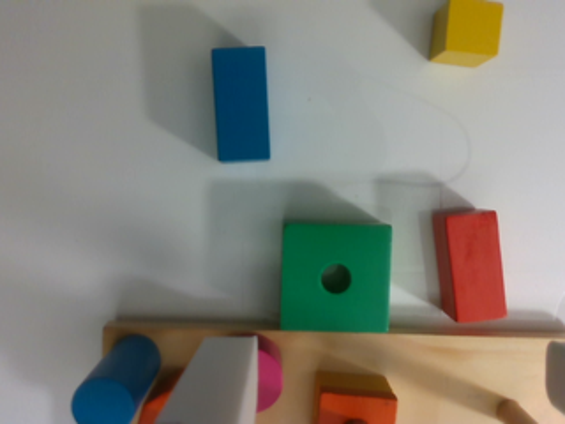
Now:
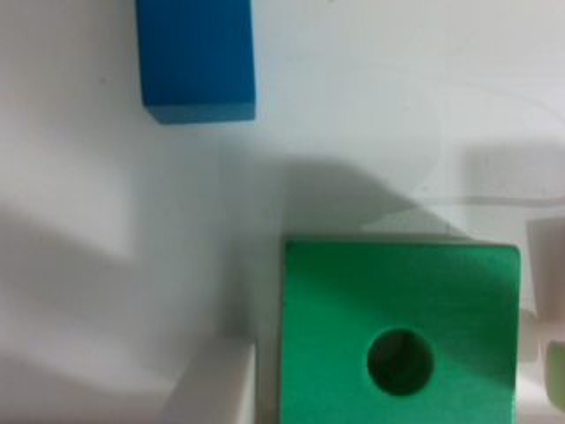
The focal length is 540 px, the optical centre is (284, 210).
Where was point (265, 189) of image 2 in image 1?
[274, 196]
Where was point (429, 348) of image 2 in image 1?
[350, 272]
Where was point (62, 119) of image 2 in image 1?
[172, 160]
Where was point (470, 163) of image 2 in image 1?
[380, 183]
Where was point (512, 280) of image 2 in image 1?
[387, 241]
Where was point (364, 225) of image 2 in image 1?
[325, 214]
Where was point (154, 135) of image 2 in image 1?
[218, 168]
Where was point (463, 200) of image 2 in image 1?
[375, 201]
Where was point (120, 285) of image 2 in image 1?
[201, 244]
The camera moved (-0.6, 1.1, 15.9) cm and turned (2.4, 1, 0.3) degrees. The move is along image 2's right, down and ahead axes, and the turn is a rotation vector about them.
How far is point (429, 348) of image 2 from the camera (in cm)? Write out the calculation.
Same point in image 1: (350, 272)
Lens distortion: small
With the camera's turn undone = (350, 272) rotated by (-2.4, -1, -0.3) degrees = (341, 295)
Shift in x = 341 − 429 = -88 px
Pixels from centre = 341 − 284 = 57 px
Depth = (focal length × move right − pixels from centre × move ahead) / shift = (540 × (-0.6) − 57 × 15.9) / (-88) = (-324 − 906.3) / (-88) = -1230.3 / (-88) = 14.0 cm
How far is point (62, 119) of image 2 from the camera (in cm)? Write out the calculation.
Same point in image 1: (172, 160)
Lens distortion: small
With the camera's turn undone = (172, 160) rotated by (-2.4, -1, -0.3) degrees = (162, 183)
Shift in x = 162 − 62 = 100 px
Pixels from centre = 162 − 284 = -122 px
Depth = (focal length × move right − pixels from centre × move ahead) / shift = (540 × (-0.6) − (-122) × 15.9) / 100 = (-324 − (-1939.8)) / 100 = 1615.8 / 100 = 16.2 cm
